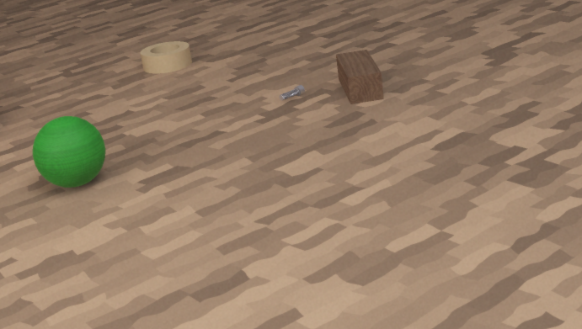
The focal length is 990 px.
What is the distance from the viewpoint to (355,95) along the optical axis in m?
0.881

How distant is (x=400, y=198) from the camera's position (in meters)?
0.691

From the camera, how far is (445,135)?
789 millimetres

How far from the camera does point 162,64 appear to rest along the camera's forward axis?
1045 mm

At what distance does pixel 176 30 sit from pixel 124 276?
2.030 ft

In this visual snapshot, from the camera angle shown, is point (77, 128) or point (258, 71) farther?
point (258, 71)

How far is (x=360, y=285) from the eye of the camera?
589 millimetres

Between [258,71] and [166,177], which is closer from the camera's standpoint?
[166,177]

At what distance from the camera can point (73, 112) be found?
3.166ft

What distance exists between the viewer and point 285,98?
911 mm

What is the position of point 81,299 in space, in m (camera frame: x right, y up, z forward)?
(-0.131, -0.085, 0.616)

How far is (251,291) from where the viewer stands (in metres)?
0.599

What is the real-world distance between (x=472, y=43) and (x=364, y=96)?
0.182 meters

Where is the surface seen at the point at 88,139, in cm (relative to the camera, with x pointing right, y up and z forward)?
(-15.7, 2.0, 76.4)

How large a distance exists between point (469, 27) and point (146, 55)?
0.346 m

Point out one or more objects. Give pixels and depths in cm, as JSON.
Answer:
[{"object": "bolt", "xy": [293, 92], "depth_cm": 91.6}, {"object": "block", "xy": [360, 76], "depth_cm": 87.5}, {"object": "ball", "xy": [68, 151], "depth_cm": 75.4}]

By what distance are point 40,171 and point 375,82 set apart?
302 mm

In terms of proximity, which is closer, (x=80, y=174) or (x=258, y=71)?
(x=80, y=174)
